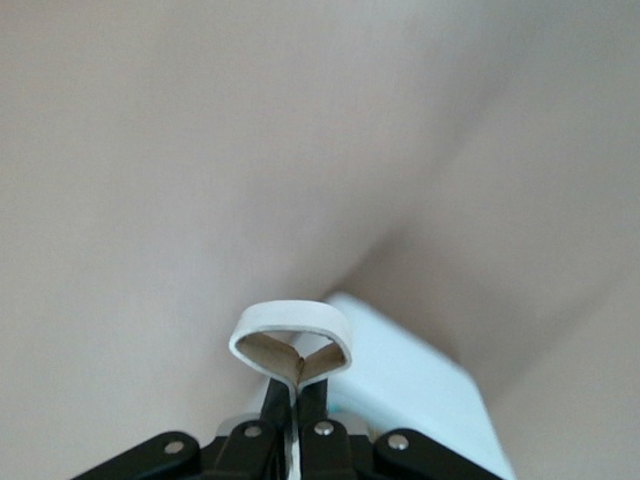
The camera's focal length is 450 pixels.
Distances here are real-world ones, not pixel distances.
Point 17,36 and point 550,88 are 0.357 m apart.
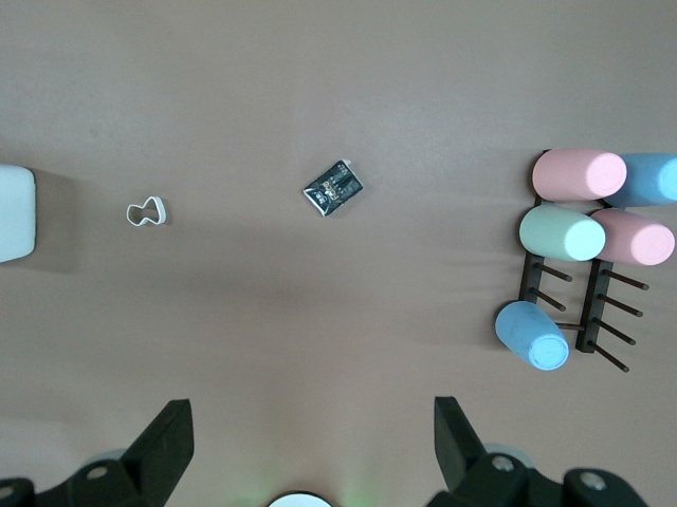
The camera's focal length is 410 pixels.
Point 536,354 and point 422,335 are 0.185 m apart.
